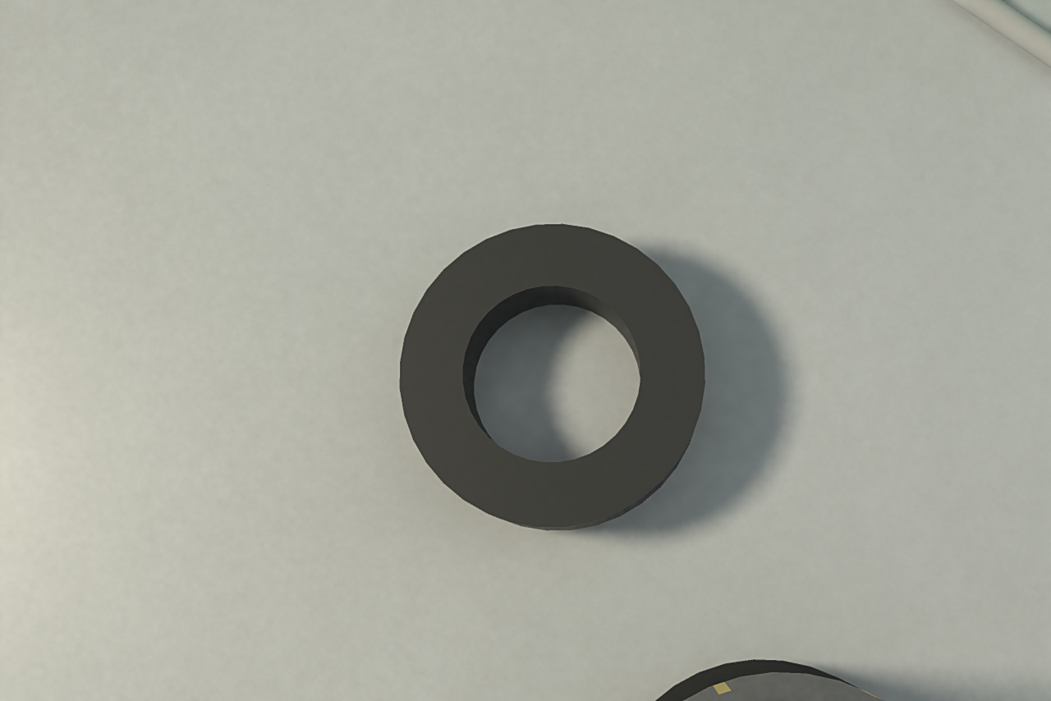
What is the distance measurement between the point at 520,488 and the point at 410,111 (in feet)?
0.269

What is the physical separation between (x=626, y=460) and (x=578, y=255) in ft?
0.125

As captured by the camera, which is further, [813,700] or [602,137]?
[602,137]

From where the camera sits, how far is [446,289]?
0.889ft

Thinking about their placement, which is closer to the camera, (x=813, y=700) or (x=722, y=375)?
(x=813, y=700)

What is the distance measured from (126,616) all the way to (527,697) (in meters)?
0.079

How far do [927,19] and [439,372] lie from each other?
11.9 centimetres

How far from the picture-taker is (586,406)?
285 mm

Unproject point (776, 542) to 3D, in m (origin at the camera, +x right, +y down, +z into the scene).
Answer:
(0.047, 0.036, 0.278)

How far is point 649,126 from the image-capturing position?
292mm

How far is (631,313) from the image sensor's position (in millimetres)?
268

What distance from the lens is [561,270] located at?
27.0 centimetres

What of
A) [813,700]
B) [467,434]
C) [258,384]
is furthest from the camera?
[258,384]

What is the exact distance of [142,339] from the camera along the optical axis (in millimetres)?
294

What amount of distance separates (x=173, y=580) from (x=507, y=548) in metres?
0.064

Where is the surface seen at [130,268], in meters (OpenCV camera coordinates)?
(-0.079, -0.016, 0.296)

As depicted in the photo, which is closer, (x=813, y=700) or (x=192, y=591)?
(x=813, y=700)

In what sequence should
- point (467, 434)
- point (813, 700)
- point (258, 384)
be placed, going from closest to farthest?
point (813, 700) < point (467, 434) < point (258, 384)

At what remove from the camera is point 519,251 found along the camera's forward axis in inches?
10.67

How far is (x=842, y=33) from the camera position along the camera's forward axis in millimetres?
292

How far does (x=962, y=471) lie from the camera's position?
278 mm

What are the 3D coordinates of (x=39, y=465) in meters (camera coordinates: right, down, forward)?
(-0.095, 0.023, 0.291)
